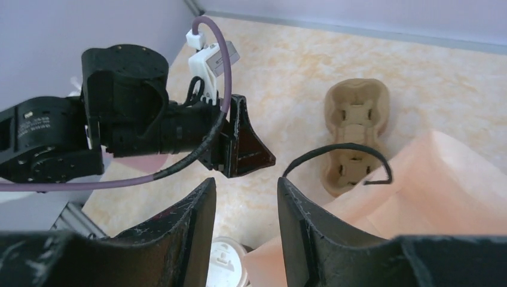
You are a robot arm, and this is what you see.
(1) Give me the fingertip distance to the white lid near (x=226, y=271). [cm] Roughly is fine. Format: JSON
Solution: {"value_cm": 31}
